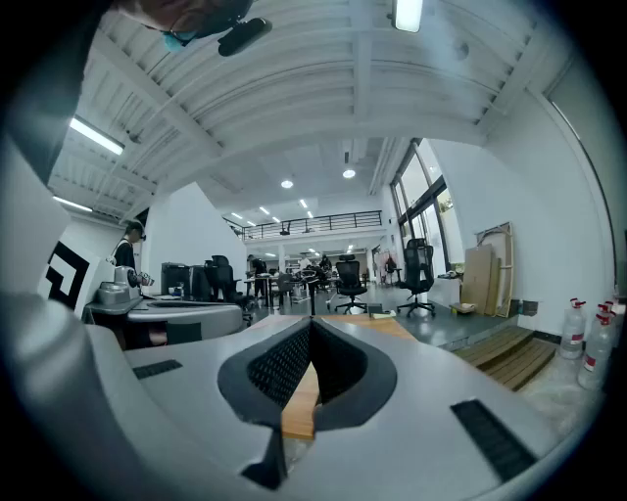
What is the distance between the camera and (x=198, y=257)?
11.050 ft

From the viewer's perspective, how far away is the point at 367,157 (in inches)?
205.72

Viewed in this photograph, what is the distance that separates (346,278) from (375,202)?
5.347 metres

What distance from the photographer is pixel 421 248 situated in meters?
2.061

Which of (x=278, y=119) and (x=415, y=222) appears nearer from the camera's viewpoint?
(x=278, y=119)

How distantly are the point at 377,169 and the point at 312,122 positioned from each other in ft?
16.511

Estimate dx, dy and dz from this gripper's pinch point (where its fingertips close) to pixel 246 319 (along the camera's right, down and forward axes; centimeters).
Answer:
(-120.8, 132.4, 237.2)

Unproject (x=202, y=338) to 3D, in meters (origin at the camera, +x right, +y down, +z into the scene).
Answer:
(-0.088, 0.075, 0.092)

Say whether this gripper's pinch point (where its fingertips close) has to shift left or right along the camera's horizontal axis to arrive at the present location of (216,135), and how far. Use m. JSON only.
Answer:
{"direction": "left", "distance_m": 1.343}

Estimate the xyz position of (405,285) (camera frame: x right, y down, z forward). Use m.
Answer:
(1.554, 0.647, 2.165)

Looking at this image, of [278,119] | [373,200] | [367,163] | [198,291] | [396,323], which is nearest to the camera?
[396,323]

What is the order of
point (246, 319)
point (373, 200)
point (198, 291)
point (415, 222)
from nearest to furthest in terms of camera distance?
point (246, 319)
point (198, 291)
point (415, 222)
point (373, 200)

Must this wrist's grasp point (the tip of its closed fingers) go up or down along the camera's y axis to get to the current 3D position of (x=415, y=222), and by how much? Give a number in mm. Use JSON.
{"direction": "up", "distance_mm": 865}

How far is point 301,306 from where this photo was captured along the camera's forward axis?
3.675 meters

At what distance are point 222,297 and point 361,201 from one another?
699.2 cm

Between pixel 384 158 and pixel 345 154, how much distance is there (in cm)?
149.6

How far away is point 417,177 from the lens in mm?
3900

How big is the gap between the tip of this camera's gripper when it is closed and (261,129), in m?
2.360

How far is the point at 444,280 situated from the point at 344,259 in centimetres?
204.7

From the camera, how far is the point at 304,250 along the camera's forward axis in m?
7.239

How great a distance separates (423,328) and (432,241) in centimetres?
306.5

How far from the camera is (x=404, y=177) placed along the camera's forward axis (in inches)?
188.97

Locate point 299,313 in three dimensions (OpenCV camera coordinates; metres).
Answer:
(-0.259, 1.471, 3.048)

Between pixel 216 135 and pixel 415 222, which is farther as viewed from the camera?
pixel 415 222

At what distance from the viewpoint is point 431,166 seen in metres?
3.105

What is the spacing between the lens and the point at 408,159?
4259 mm

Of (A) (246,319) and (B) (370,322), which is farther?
(A) (246,319)
